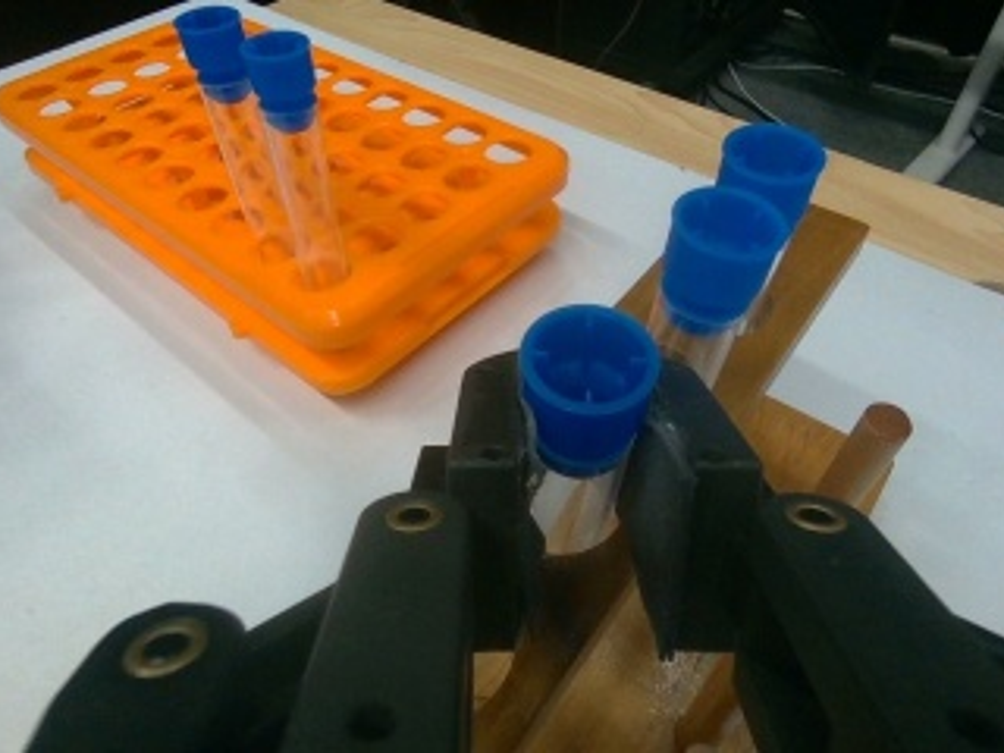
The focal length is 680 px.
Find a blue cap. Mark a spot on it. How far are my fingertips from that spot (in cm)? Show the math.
Where the fingertips would meet: at (560, 415), depth ≈ 11.2 cm
Blue cap: at (588, 359), depth ≈ 7.6 cm
Forward = object depth - fingertip depth = 7.6 - 11.2 = -3.6 cm
Right of the fingertips ≈ 0.0 cm
Down from the fingertips ≈ -0.8 cm
Straight-line distance = √(forward² + right² + down²) = √((-3.6)² + 0.0² + (-0.8)²) = 3.7 cm
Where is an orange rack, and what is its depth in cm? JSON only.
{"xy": [447, 177], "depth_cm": 24.7}
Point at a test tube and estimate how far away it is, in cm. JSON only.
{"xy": [274, 54], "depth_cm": 15.6}
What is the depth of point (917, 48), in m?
1.81
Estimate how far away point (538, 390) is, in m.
0.07
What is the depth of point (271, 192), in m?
0.20
